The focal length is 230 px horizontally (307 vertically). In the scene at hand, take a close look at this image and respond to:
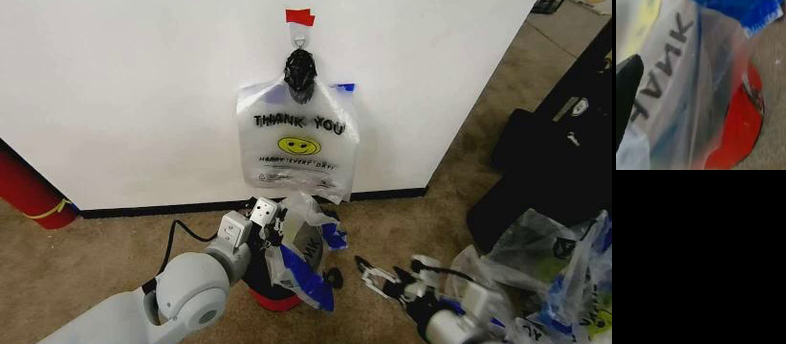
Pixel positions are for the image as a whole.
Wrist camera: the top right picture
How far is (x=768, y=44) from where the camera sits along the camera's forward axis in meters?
0.47

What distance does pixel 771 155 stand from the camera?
42.3cm

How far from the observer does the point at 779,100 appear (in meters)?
0.43

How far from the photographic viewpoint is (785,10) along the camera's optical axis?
45.9 centimetres

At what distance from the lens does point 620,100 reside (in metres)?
0.10

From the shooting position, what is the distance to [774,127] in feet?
1.41

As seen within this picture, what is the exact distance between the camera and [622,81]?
3.98 inches

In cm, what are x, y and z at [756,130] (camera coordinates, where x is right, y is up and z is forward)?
(10.3, -6.2, 43.4)

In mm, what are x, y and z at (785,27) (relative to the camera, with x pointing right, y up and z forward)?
(169, 87, 452)

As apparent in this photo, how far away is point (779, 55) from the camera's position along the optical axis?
44.9cm

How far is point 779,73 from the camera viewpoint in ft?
1.45
